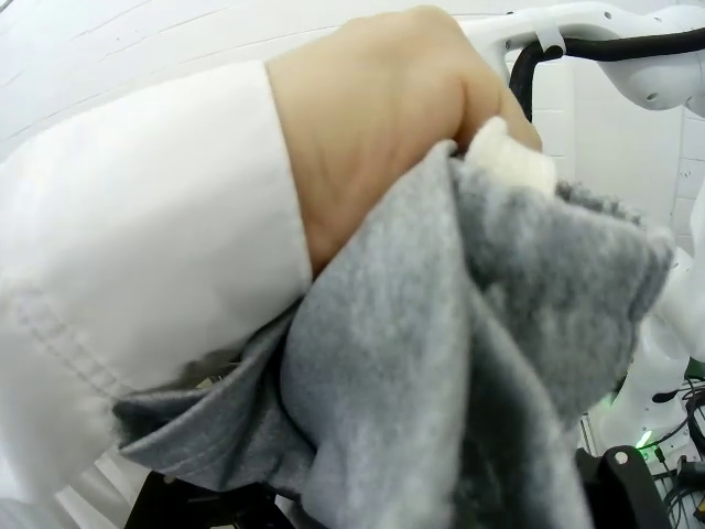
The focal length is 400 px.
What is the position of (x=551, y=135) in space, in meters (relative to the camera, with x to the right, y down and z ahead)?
(0.828, -0.550, 1.433)

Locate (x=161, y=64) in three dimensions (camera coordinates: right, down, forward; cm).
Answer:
(-91.8, -99.2, 160.6)

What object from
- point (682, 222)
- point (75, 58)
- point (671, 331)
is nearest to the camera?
point (671, 331)

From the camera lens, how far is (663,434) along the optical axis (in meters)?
0.529

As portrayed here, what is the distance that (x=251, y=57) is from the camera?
1556mm

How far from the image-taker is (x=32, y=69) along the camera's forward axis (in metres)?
1.653

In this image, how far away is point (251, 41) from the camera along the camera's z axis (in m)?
1.523

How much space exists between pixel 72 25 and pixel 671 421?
2.877 metres

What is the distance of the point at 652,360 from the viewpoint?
0.507 meters

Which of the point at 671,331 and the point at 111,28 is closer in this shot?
the point at 671,331

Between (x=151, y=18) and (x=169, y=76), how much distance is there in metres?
0.338

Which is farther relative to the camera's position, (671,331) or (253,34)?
(253,34)

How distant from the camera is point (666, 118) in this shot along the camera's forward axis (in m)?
1.213

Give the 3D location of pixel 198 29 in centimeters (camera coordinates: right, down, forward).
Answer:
(-70.0, -110.6, 151.5)

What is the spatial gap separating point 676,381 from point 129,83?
7.713 ft

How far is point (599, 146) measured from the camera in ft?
4.472

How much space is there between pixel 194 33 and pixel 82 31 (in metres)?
0.772

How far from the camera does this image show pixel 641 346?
537 mm

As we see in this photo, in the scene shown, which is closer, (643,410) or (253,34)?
(643,410)

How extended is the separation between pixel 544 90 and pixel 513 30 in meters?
1.337

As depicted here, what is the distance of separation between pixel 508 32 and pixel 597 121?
1.398 m

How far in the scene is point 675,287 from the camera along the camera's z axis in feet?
1.518

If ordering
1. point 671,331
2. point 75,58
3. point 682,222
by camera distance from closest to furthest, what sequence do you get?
point 671,331 → point 682,222 → point 75,58
